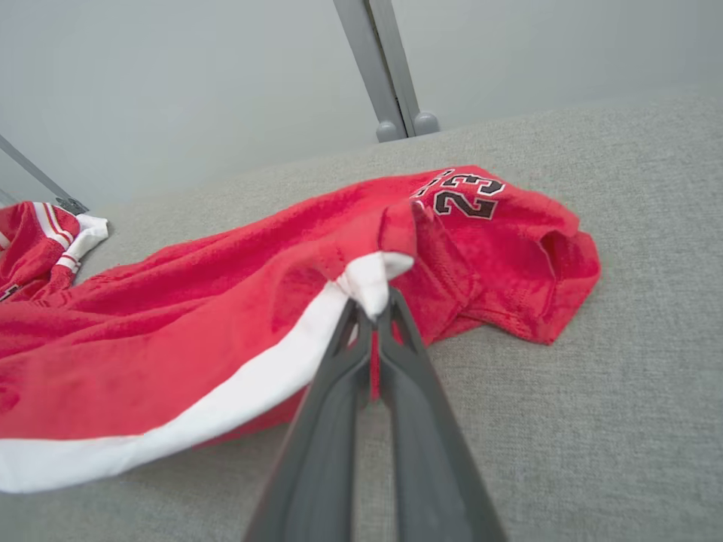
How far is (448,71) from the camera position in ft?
1.83

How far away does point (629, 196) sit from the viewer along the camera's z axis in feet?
0.71

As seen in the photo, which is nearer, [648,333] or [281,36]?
[648,333]

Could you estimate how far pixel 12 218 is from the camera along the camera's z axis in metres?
0.41

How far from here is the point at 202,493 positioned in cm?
19.5

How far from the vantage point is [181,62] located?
2.135 ft

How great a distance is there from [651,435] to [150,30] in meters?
0.82

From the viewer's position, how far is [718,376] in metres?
0.15

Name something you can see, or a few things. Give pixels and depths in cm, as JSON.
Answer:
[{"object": "shorts", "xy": [180, 339], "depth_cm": 17.2}]

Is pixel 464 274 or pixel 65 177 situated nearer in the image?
pixel 464 274

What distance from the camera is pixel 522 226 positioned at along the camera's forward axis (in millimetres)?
179

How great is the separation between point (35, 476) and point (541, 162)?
32.2 cm

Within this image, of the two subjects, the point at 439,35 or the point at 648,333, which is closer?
the point at 648,333

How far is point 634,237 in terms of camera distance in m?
0.20

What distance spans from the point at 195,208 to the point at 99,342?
10.38 inches

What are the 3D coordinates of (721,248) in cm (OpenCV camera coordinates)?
(17.9, -1.1, 17.9)

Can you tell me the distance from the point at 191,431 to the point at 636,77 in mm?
659

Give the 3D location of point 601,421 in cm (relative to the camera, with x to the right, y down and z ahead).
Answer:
(10.0, 6.3, 15.2)
